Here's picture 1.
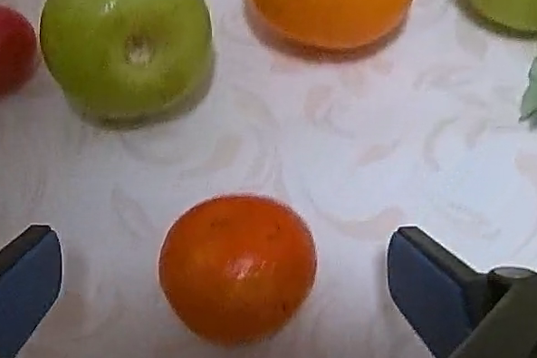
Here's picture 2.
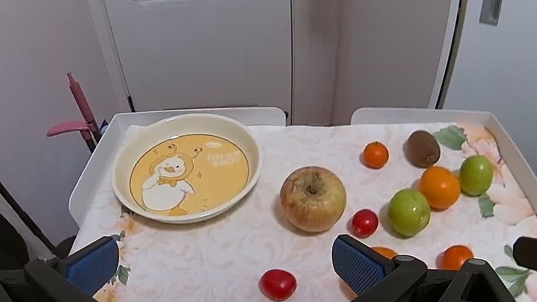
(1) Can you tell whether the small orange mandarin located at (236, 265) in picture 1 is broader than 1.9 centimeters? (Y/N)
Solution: Y
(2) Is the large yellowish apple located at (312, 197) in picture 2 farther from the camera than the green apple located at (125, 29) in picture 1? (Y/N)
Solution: Y
